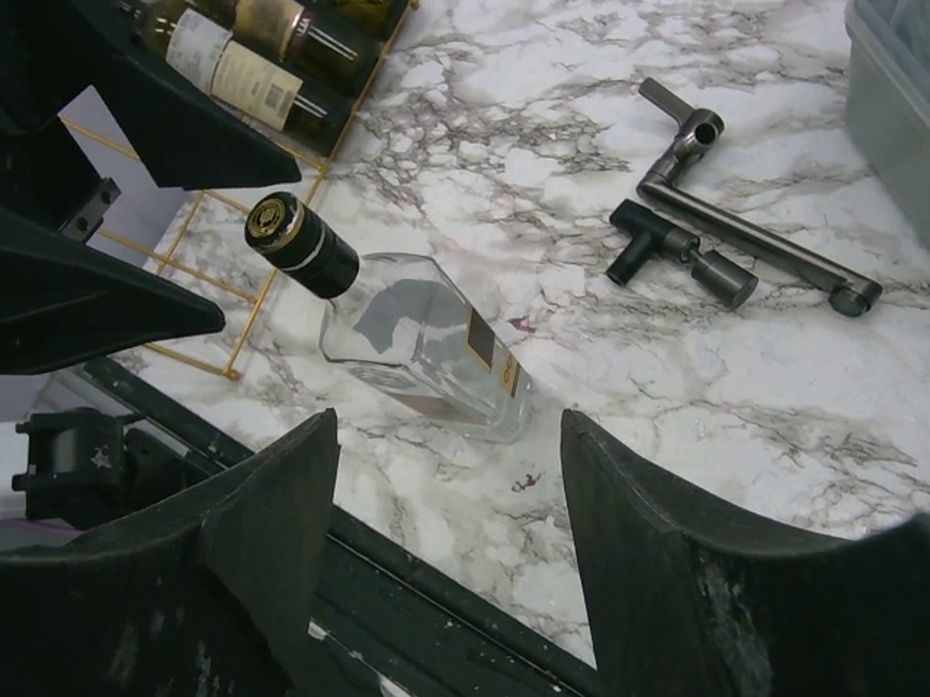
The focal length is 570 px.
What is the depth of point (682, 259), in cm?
43.5
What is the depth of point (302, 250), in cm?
23.4
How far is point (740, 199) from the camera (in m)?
0.456
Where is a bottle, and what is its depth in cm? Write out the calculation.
Position in the image: (401, 327)
Edges: (355, 374), (422, 257)
Size in pixels = √((422 − 355)² + (374 − 257)²) = 135 px
Real size ≈ 7.2 cm
Distance = focal length × real size / size in pixels = 570 × 7.2 / 135 = 30.4 cm
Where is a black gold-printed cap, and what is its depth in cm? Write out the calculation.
Position in the image: (285, 231)
Edges: (254, 207), (351, 283)
Size in pixels = √((351 − 254)² + (283 − 207)²) = 123 px
Real size ≈ 5.2 cm
Distance = focal length × real size / size in pixels = 570 × 5.2 / 123 = 24.1 cm
